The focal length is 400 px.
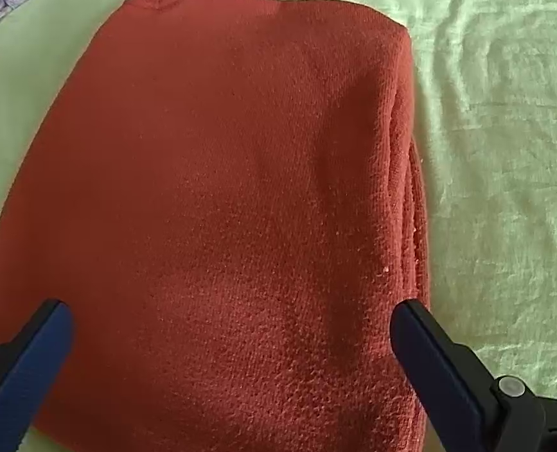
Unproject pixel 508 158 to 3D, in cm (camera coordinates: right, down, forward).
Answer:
(11.6, -3.1, 17.2)

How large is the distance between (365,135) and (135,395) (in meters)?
0.138

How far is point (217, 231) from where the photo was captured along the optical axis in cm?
16.0

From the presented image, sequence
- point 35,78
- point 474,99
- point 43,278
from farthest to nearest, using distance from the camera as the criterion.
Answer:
point 35,78, point 474,99, point 43,278

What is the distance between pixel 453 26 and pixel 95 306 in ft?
0.895

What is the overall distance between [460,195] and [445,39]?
124 millimetres

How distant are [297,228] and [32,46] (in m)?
0.410

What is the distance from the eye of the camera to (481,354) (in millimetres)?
133

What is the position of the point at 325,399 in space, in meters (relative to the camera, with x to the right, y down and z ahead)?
(0.016, 0.057, 0.121)

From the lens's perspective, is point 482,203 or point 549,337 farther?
point 482,203

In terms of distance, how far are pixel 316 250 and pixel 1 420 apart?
11.6 centimetres

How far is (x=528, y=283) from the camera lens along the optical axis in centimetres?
13.9

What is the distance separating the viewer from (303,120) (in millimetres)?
175

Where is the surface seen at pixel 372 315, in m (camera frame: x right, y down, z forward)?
(0.032, 0.030, 0.129)

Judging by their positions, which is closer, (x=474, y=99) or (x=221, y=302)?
(x=221, y=302)

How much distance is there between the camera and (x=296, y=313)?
13.7 centimetres

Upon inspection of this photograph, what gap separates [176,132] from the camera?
0.604ft

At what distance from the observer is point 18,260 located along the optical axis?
0.161 metres

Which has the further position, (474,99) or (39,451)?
(474,99)

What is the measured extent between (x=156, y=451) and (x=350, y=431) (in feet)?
0.229

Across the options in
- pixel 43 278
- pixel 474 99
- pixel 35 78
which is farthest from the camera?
pixel 35 78

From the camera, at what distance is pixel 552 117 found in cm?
17.2

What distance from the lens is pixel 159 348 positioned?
139mm
